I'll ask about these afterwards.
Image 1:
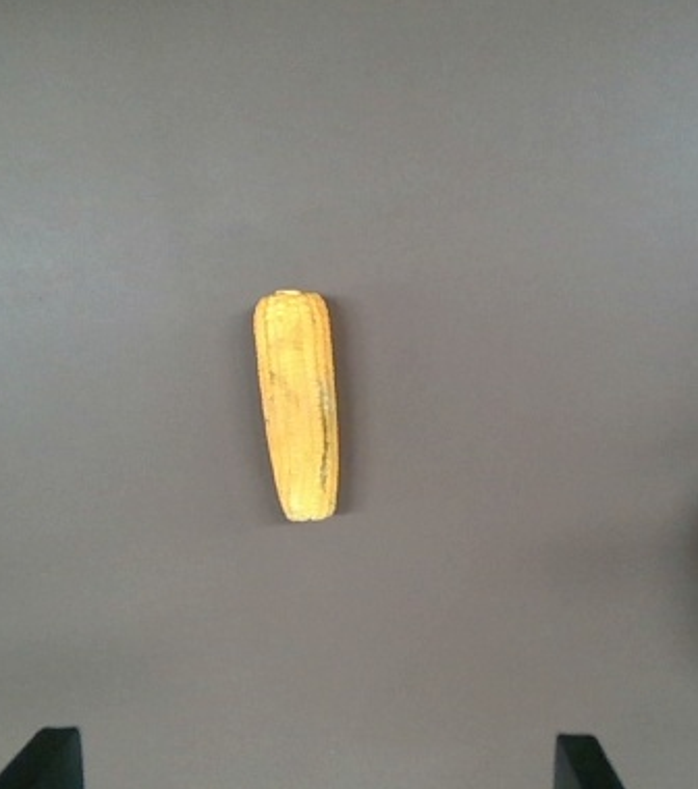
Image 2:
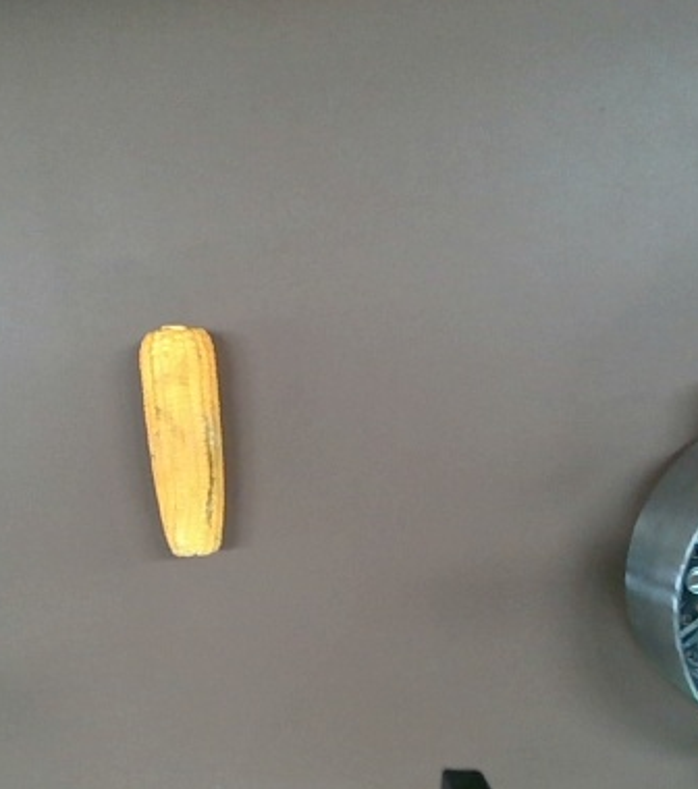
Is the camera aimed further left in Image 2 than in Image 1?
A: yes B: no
B: no
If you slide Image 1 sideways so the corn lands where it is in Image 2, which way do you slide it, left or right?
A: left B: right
A: left
